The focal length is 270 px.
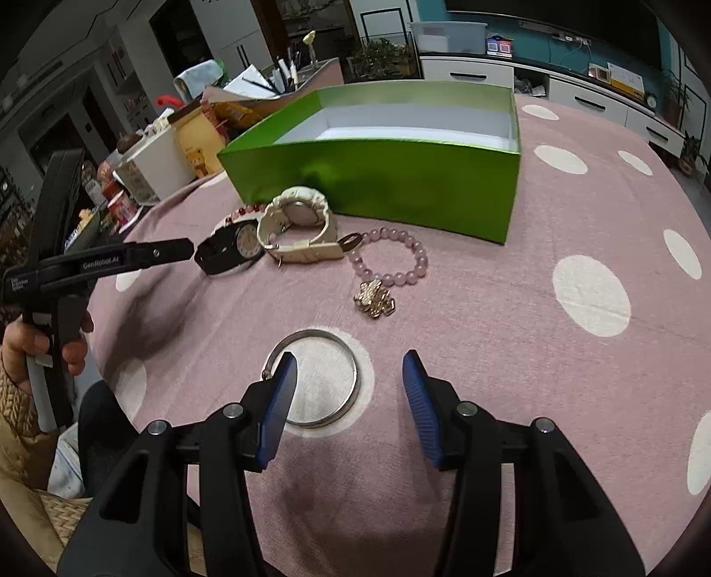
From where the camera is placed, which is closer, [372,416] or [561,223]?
[372,416]

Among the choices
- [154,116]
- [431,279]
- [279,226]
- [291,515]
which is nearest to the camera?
[291,515]

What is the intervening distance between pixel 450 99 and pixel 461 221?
209mm

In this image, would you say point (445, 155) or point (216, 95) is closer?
point (445, 155)

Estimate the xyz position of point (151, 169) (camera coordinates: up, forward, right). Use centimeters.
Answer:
(20.3, 34.2, -34.2)

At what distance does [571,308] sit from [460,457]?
13.9 cm

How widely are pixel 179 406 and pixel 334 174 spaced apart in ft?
0.694

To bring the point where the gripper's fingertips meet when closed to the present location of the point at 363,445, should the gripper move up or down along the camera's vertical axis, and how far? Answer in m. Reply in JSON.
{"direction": "down", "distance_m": 0.044}

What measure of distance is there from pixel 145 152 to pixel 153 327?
32.5 cm

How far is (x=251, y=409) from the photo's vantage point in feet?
0.257

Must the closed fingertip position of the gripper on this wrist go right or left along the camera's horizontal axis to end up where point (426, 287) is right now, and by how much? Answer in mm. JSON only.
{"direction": "right", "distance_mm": 47}

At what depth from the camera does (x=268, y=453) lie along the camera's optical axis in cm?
6.8

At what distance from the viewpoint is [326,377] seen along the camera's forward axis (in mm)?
151

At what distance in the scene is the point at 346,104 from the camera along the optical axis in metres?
0.330

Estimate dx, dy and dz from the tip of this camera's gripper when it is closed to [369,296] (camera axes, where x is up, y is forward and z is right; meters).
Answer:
(0.032, 0.034, 0.009)

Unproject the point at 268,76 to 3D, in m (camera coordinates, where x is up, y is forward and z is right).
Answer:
(0.504, 0.481, -0.197)

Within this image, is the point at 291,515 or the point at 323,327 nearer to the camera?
the point at 291,515

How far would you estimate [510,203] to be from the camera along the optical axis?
0.483 feet

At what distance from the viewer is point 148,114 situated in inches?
89.45

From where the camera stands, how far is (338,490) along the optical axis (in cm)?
11.1

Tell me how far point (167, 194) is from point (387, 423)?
0.493 m

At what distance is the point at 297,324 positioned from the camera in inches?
6.99

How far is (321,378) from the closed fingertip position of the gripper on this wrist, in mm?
33

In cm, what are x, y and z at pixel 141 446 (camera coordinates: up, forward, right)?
(-4.6, 5.1, -6.1)

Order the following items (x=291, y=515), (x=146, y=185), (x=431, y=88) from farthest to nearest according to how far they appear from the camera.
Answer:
(x=146, y=185) > (x=431, y=88) > (x=291, y=515)

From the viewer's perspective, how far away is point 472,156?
136 mm

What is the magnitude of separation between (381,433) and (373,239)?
139 mm
